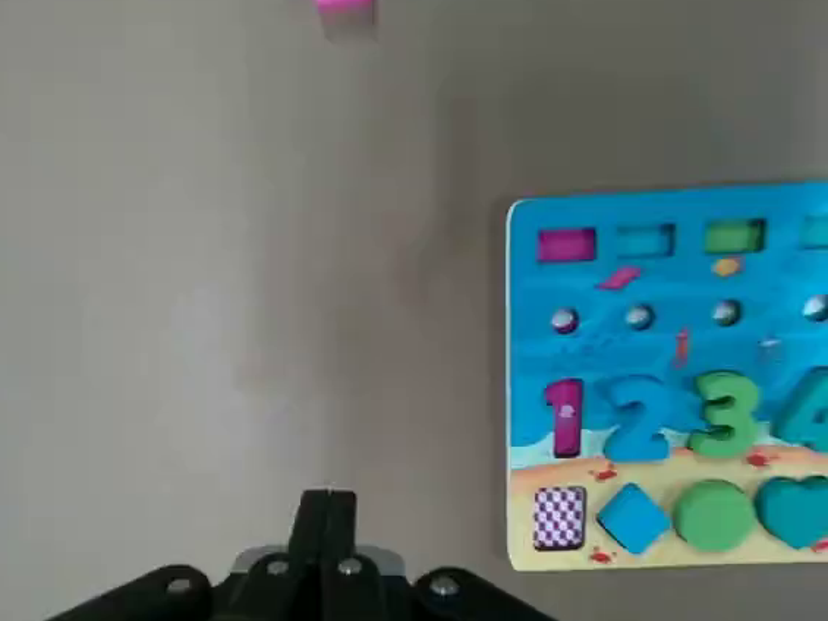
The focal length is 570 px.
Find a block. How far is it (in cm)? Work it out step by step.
Position in the image: (633, 520)
Edge pixels: (613, 499), (654, 540)
Size in the image = √((654 - 613)² + (540 - 499)²) = 58 px
Real size ≈ 2.8 cm
Distance = focal length · real size / size in the image = 570 · 2.8 / 58 = 27.5 cm
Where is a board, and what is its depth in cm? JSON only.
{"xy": [667, 311], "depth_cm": 24.4}
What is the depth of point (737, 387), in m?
0.244
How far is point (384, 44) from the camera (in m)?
0.229
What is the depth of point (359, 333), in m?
0.257
